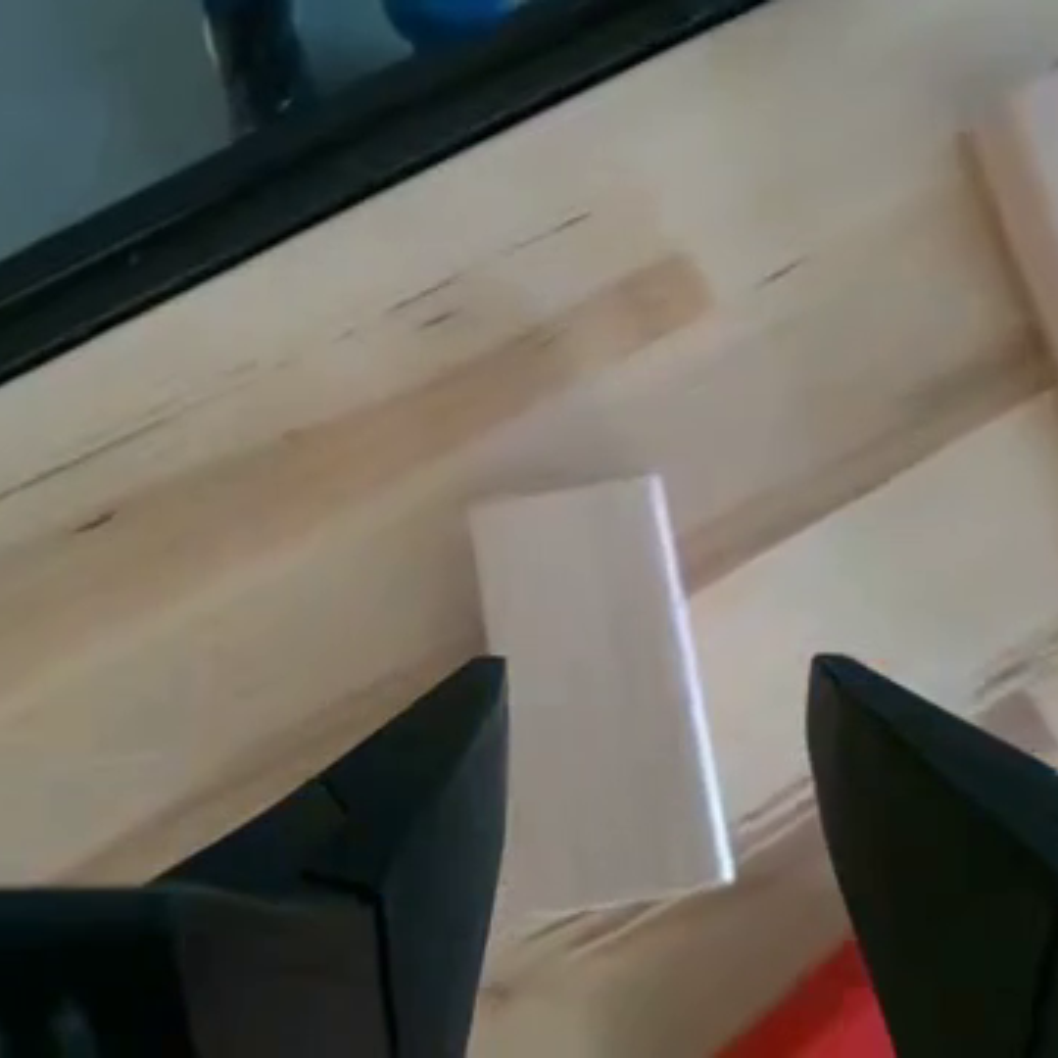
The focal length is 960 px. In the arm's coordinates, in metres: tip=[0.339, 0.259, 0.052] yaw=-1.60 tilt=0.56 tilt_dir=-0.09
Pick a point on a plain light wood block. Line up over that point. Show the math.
Plain light wood block: pixel (615, 818)
Where the gripper would land: (639, 700)
Gap right in the image ≈ -0.003 m
Gap up in the image ≈ -0.018 m
Image right, in the arm's axes = (cos(yaw), sin(yaw)) = (cos(-1.60), sin(-1.60)) = (-0.029, -1.000)
Image up, in the arm's axes = (-sin(yaw), cos(yaw)) = (1.000, -0.029)
Move = gap right * image right + gap up * image up = -0.003 * (-0.029, -1.000) + (-0.018) * (1.000, -0.029) = (-0.018, 0.004) m
New position = tip + move = (0.339, 0.259) + (-0.018, 0.004) = (0.321, 0.263) m
Distance to move = sqrt((-0.018)^2 + 0.004^2) = 0.018 m
Lined up before moving (within 0.02 m)? 0.018 < 0.02, so yes
